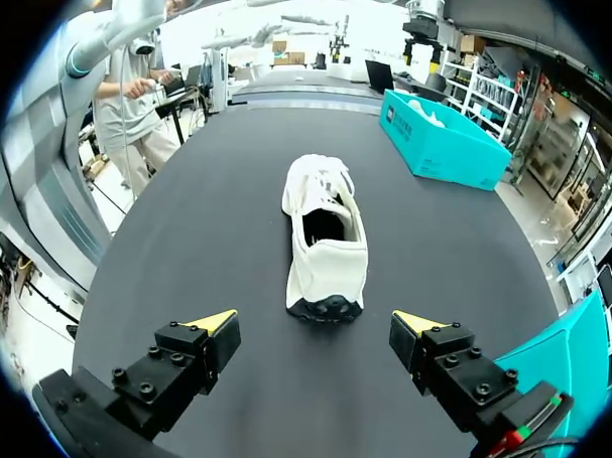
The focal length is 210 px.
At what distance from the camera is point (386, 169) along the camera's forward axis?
0.456m

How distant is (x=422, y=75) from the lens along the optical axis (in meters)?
3.021

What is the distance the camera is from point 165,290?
247mm

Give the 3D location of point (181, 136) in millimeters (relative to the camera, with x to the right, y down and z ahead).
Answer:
(-1116, -838, 1535)

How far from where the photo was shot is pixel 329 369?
0.192 m

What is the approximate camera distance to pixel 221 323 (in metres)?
0.092

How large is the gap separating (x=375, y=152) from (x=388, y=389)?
52.1cm

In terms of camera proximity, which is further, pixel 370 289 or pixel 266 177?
pixel 266 177

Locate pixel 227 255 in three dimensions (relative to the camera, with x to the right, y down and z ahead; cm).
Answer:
(-11.4, 3.7, 29.2)

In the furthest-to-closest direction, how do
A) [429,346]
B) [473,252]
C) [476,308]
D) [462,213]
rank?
[462,213], [473,252], [476,308], [429,346]

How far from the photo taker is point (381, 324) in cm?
22.6

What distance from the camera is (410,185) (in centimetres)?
41.9

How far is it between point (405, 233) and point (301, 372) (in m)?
0.265

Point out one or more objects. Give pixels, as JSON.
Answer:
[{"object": "shoe", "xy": [325, 237]}]

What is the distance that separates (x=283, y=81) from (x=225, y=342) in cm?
177.9

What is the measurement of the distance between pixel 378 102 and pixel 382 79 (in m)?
0.235

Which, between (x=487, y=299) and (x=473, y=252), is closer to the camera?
(x=487, y=299)

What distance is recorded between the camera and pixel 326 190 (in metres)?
0.246
